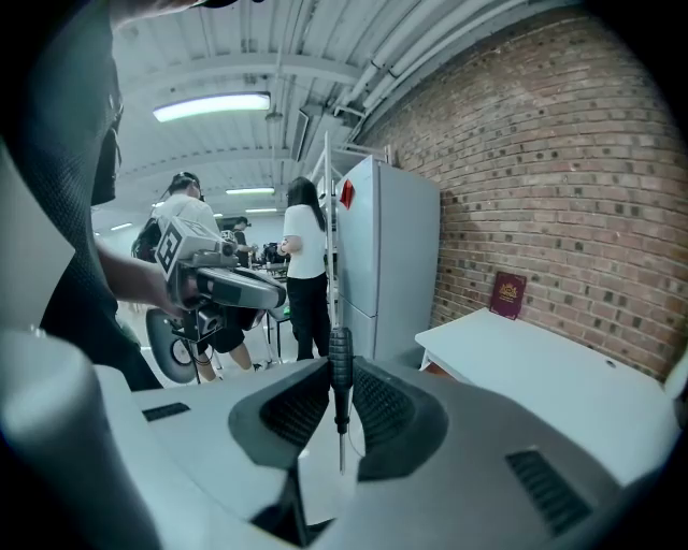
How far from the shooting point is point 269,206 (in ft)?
11.60

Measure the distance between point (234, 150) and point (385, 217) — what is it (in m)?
2.99

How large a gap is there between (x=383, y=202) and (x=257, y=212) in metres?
3.65

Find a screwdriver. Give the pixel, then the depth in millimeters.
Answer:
(340, 378), 105 millimeters

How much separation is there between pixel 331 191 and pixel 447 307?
1.20 metres

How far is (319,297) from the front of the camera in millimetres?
1250

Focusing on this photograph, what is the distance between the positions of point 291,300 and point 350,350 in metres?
1.10

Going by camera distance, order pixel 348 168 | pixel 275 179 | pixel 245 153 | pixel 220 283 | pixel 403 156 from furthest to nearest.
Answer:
pixel 275 179 → pixel 245 153 → pixel 348 168 → pixel 403 156 → pixel 220 283

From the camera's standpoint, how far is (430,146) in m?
0.93

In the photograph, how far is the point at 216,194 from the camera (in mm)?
3186

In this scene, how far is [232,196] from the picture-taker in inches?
128.91

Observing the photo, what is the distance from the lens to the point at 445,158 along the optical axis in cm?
85.0

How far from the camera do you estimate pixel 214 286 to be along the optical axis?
0.513 feet

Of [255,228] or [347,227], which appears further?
[255,228]

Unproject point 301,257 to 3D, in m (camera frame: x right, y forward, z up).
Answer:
(-0.278, 1.058, 0.125)

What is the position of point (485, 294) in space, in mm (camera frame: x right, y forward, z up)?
(821, 761, -109)

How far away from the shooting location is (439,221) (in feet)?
3.10

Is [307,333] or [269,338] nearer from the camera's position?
[307,333]
